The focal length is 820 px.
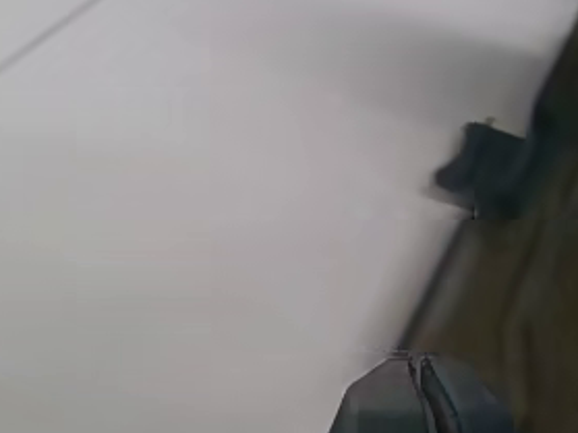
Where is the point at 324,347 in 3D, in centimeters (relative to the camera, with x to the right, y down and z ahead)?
(0.9, 3.3, 20.5)

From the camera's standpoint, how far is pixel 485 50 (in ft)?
0.968

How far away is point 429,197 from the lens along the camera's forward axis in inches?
9.49

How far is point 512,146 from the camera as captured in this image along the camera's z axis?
0.251 meters

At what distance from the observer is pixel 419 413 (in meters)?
0.076

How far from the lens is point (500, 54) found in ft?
0.964

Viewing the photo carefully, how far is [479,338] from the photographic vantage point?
0.198 metres

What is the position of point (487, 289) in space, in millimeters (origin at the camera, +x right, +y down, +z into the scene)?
(52, 19, 210)

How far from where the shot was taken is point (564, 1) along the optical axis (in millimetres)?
320

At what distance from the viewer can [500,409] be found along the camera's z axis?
7.6 cm

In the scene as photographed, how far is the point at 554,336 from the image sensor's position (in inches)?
7.83
